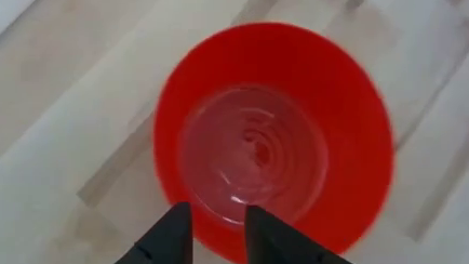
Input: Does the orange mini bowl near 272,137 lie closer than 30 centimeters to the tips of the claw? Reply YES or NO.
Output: YES
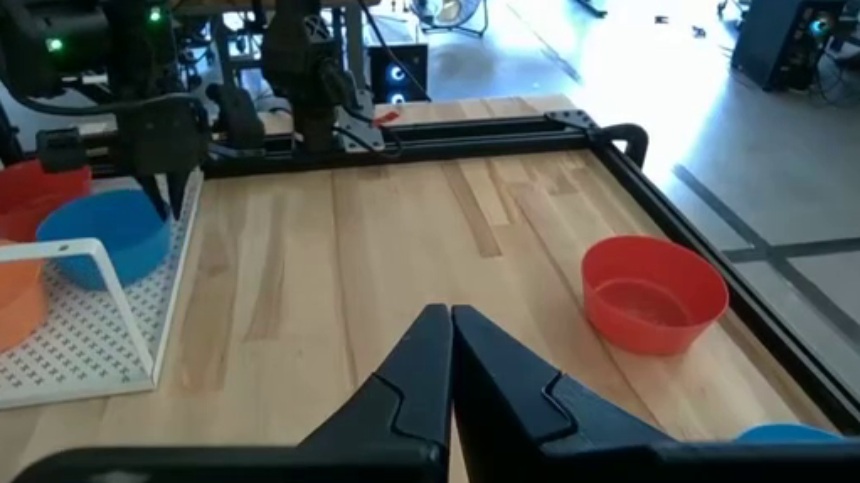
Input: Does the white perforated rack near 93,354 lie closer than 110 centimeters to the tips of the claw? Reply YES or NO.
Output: YES
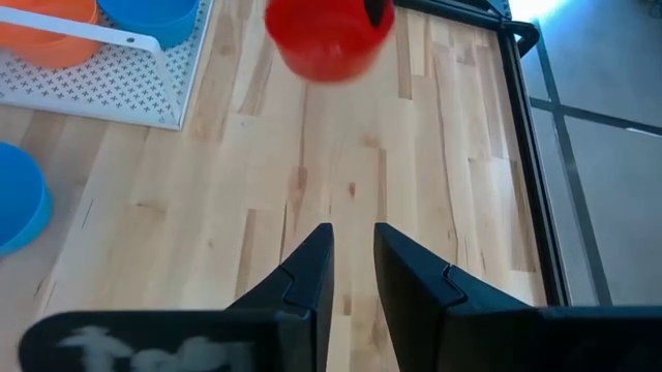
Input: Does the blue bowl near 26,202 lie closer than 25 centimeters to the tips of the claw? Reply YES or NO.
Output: NO
